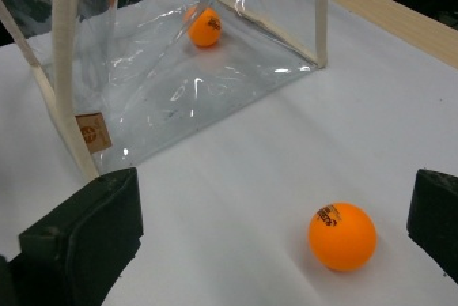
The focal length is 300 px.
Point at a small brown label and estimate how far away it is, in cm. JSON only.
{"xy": [93, 132], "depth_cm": 21.7}
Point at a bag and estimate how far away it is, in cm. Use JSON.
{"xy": [204, 27], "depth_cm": 32.4}
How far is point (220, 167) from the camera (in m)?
0.239
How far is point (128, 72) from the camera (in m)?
0.320
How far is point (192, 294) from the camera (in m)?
0.184
